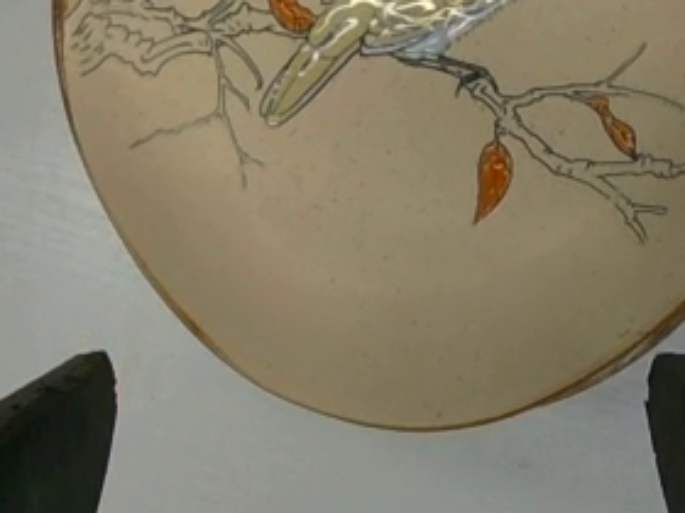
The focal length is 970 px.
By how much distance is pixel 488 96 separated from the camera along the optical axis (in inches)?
9.44

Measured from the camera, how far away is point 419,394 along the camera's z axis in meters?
0.24

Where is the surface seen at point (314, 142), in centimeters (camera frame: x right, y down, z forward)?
(-0.7, -3.1, 26.2)

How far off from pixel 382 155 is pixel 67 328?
170 mm

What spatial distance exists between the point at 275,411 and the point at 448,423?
4.55 inches

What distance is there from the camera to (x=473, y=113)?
0.24 m

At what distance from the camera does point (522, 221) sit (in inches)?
9.36

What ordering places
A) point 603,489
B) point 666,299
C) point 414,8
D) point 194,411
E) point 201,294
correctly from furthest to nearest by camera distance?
1. point 194,411
2. point 603,489
3. point 201,294
4. point 414,8
5. point 666,299

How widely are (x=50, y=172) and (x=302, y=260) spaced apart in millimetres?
137

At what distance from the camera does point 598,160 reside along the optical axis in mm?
227

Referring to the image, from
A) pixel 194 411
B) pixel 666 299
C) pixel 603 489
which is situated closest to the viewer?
pixel 666 299

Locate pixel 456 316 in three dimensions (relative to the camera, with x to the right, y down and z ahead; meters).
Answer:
(0.029, 0.015, 0.244)

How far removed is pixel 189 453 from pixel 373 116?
0.17m

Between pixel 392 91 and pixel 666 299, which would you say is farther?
pixel 392 91

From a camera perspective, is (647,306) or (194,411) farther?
(194,411)

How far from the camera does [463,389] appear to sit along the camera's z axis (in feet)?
0.79

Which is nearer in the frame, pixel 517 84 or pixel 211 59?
pixel 517 84

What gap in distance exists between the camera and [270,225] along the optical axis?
0.876 ft

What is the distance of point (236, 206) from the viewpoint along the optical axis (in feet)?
0.89

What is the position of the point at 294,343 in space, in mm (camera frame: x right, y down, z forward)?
(-12, 23, 260)

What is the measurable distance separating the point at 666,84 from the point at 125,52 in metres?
0.15

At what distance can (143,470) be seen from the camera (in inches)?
14.54

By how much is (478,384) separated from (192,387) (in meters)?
0.15
